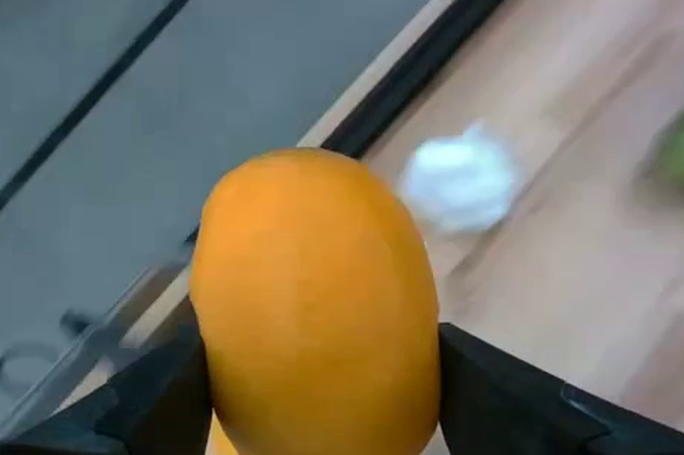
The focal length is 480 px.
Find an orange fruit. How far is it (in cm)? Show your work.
Pixel: (316, 349)
Edges: (203, 344), (436, 317)
Apparent span = √((436 - 203)² + (344 - 317)²) = 235 px
Real span ≈ 4.6 cm
Depth = focal length · real span / apparent span = 480 · 4.6 / 235 = 9.4 cm
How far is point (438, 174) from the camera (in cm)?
26.1
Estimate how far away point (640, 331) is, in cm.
24.9
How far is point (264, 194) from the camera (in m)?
0.095
